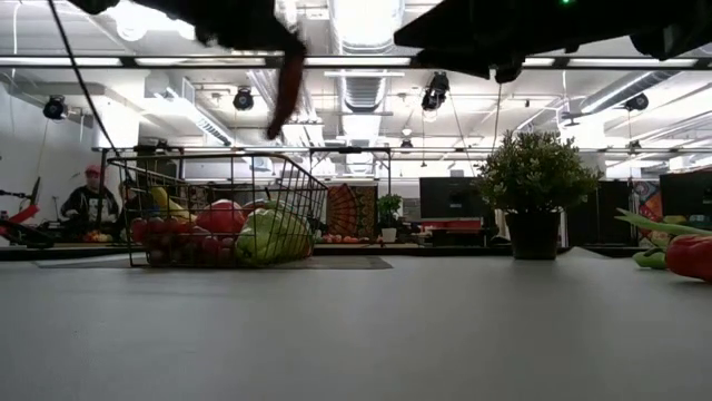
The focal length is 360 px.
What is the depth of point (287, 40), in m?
0.408
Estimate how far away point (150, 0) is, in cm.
33.8
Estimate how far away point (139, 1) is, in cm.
34.1
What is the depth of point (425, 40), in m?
0.309
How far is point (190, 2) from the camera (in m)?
0.346
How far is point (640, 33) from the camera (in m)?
0.315
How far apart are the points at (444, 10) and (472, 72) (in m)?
0.097
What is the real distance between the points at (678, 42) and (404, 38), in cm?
20.3
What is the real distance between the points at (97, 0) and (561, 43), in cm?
43.3
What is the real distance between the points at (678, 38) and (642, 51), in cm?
8.2
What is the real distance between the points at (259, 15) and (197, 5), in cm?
7.9
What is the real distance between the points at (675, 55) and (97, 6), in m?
0.542
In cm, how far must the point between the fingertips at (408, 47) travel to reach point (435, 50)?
3.8
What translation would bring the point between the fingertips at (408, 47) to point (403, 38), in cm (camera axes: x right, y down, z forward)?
-1.0, 0.7, -3.7
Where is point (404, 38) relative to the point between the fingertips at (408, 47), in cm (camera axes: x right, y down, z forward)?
-0.9, 0.8, -3.7
